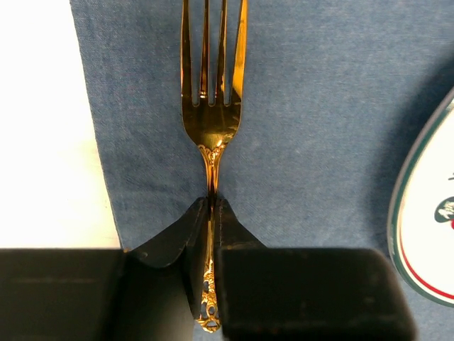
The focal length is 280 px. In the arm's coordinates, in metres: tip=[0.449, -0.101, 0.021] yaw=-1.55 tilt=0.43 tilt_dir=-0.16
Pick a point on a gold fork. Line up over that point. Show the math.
Gold fork: pixel (211, 123)
Spot straight below the gripper: (211, 201)
Error right in the image ≈ 0.001 m
Error up in the image ≈ 0.046 m
Image right, in the arm's axes = (cos(yaw), sin(yaw)) = (cos(-1.55), sin(-1.55)) = (0.021, -1.000)
Image up, in the arm's axes = (-sin(yaw), cos(yaw)) = (1.000, 0.021)
Move = error right × image right + error up × image up = 0.001 × (0.021, -1.000) + 0.046 × (1.000, 0.021) = (0.046, 0.000) m
Target = tip + move = (0.449, -0.101) + (0.046, 0.000) = (0.495, -0.101) m
Distance to move = √(0.046² + 0.000²) = 0.046 m
Lined up to begin with (within 0.02 m)? 0.046 ≥ 0.02, so no
